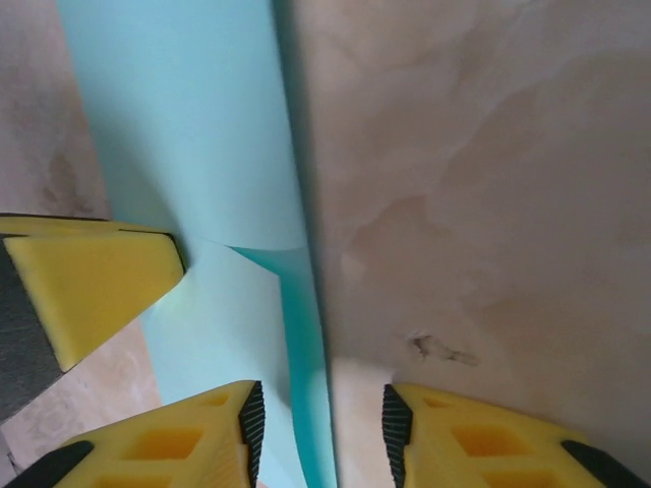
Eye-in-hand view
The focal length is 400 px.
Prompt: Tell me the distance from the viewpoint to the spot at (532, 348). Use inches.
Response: ~2.7 in

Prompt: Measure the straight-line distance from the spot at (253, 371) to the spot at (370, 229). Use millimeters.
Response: ~66 mm

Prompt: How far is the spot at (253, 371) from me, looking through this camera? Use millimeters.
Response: ~121 mm

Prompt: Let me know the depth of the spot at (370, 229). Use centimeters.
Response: ~8.0 cm

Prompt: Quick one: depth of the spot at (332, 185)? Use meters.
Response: ~0.082 m

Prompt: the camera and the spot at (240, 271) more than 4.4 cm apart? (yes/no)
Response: Yes

